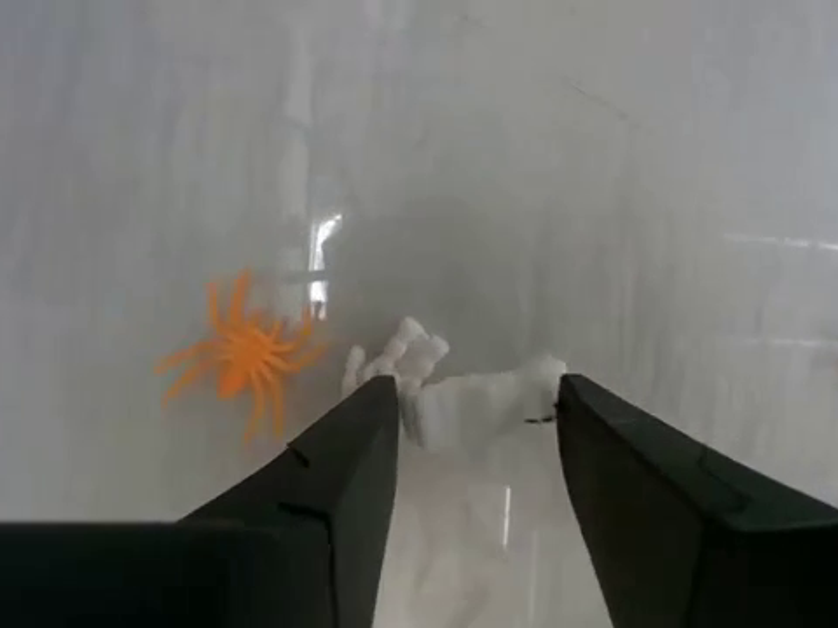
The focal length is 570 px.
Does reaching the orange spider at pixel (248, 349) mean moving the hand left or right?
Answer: I'd say left.
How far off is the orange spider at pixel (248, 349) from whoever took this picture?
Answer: That's 11.8 centimetres.
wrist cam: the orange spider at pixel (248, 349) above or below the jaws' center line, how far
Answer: Move 0.7 centimetres up.
